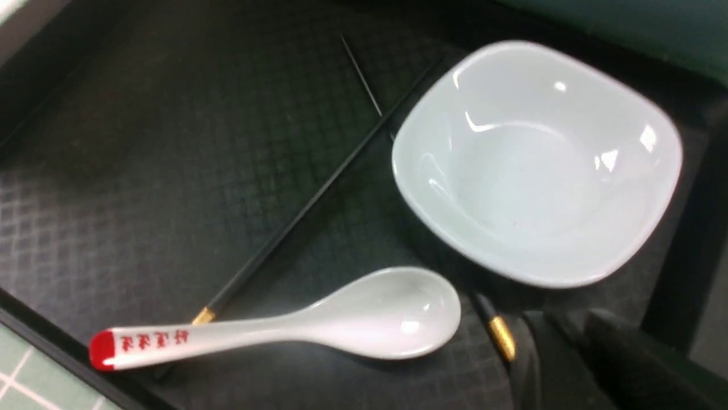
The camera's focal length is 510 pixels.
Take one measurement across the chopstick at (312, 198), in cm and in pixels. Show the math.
True size ≈ 21.2 cm
Endpoints: (198, 324), (442, 55)
Size in the image = √((442 - 198)² + (324 - 55)²) = 363 px
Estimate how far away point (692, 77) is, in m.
0.295
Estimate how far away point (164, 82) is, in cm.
33.0
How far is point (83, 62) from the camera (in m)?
0.342
